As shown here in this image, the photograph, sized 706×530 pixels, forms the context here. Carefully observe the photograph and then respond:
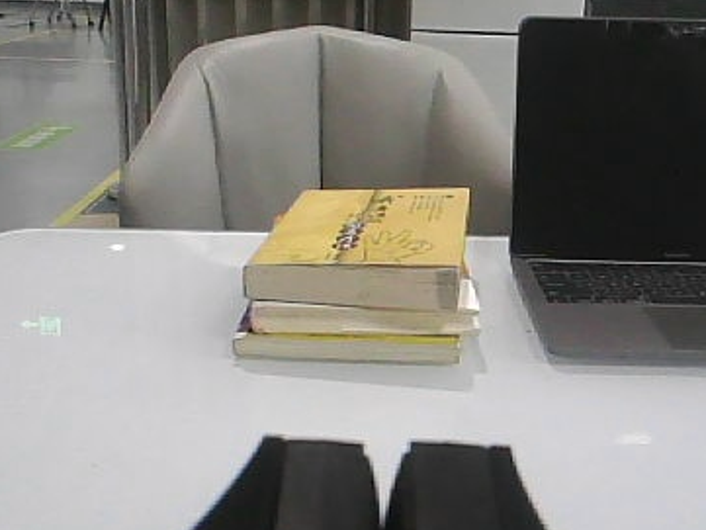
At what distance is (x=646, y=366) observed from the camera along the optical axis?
0.64 meters

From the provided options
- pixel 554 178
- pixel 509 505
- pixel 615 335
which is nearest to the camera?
pixel 509 505

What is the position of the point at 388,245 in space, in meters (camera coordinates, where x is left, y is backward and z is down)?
(-0.025, -0.669, -0.014)

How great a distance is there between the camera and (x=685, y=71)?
2.630ft

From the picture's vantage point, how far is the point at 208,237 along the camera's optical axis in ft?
2.92

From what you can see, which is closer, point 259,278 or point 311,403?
point 311,403

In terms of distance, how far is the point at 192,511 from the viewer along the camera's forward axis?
0.47 meters

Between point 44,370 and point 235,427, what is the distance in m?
0.15

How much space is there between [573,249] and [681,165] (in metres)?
0.12

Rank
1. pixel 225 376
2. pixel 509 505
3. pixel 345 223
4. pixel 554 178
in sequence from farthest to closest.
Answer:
pixel 554 178
pixel 345 223
pixel 225 376
pixel 509 505

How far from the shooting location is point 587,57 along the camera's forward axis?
31.48 inches

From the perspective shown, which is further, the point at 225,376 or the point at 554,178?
the point at 554,178

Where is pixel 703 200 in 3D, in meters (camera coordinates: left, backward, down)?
(-0.302, -0.821, -0.056)

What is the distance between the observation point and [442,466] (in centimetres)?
10.7

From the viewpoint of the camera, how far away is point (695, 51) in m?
0.80

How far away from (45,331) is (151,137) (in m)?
0.45

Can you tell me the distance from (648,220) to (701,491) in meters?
0.38

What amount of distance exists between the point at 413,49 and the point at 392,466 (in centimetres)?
78.3

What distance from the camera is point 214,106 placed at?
1.13 m

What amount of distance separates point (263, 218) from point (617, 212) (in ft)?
1.58

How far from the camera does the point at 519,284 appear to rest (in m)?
0.77

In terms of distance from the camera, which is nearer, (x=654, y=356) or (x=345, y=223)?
(x=654, y=356)

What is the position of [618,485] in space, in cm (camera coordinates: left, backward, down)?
(-14.0, -49.7, 11.6)
